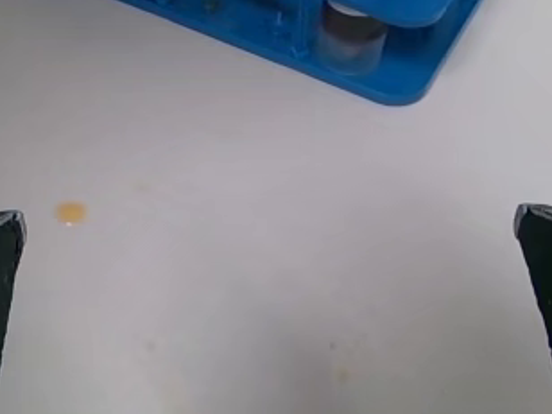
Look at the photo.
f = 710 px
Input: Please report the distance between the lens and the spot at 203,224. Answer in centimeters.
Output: 24.3 centimeters.
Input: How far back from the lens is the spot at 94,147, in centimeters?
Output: 26.3 centimeters.
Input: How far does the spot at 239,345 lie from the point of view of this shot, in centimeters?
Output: 21.6 centimeters.
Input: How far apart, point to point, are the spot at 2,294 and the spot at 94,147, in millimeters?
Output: 181 millimeters.
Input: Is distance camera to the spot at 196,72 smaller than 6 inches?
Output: No.
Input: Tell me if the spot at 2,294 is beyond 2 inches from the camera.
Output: Yes.
